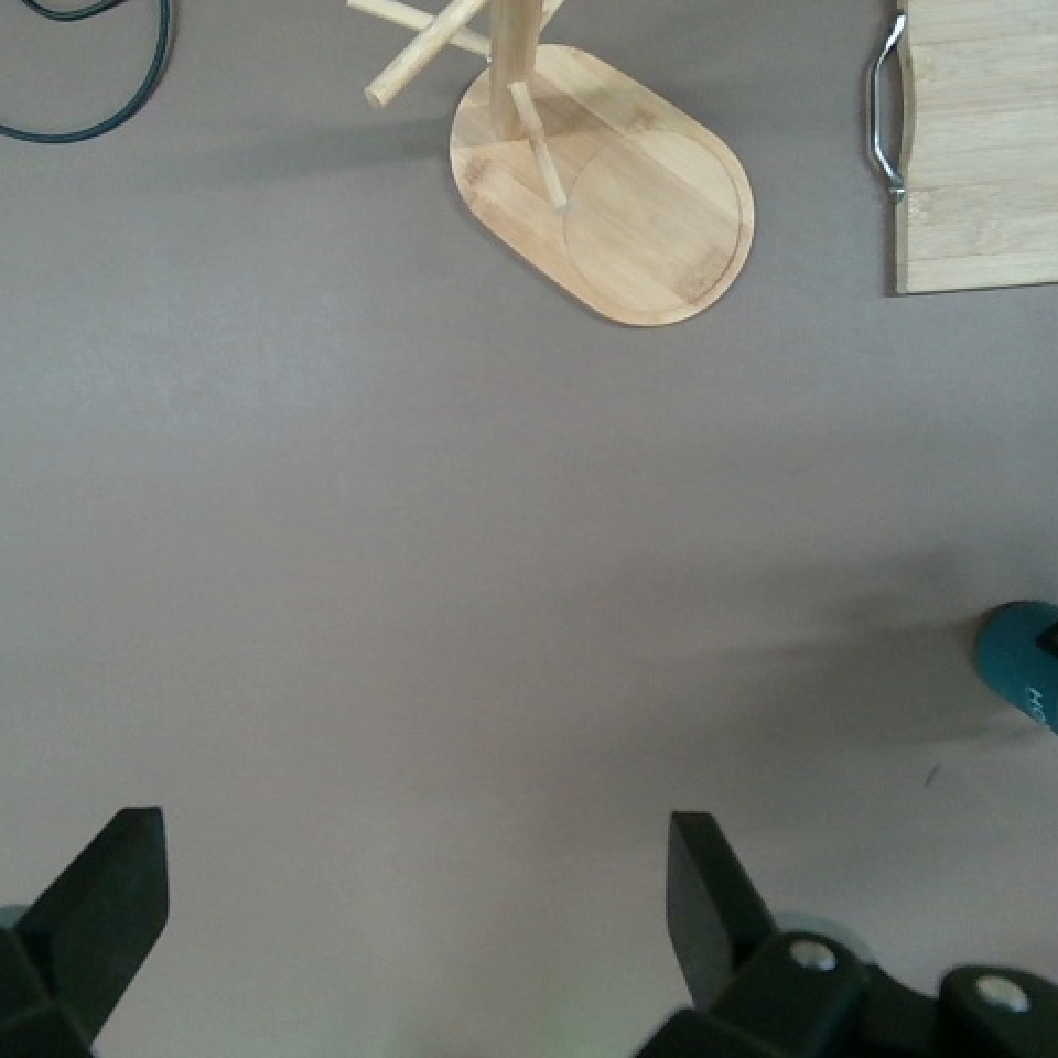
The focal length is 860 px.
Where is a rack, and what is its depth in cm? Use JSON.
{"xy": [640, 210], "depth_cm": 57.6}
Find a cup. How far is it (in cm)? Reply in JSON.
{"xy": [1045, 679], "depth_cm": 54.6}
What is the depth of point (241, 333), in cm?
60.7
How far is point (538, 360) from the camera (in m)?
0.605
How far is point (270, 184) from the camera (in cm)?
58.9
